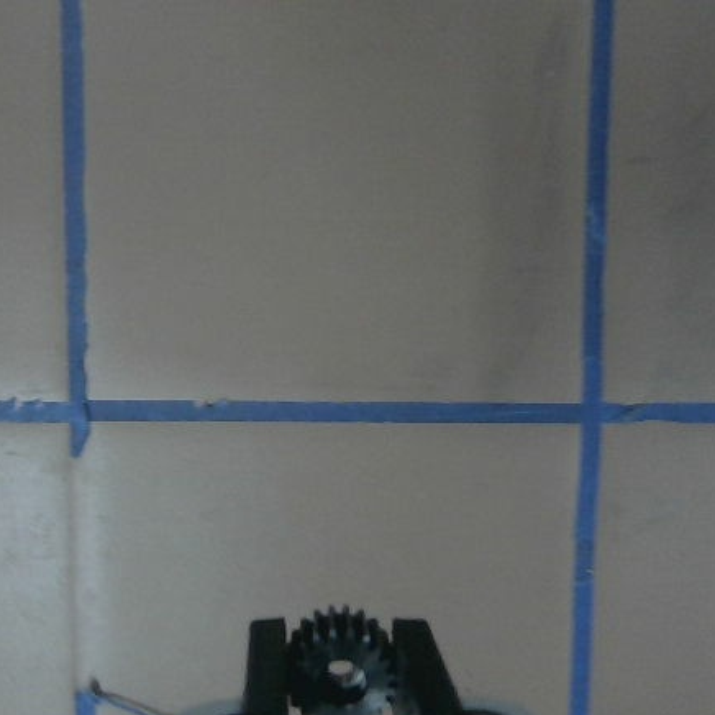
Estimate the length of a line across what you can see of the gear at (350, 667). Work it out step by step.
Real size ~ 1.8 cm
Endpoints: (290, 671), (392, 665)
Size in pixels = sqrt((392 - 290)**2 + (671 - 665)**2) = 102 px
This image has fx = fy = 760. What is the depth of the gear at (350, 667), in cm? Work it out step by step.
Depth = focal length * real size / size in pixels = 760 * 1.8 / 102 = 13.4 cm
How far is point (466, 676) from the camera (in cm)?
38.2
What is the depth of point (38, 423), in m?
0.365
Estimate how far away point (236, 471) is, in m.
0.369
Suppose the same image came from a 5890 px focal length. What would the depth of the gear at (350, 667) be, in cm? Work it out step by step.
Depth = focal length * real size / size in pixels = 5890 * 1.8 / 102 = 103.9 cm
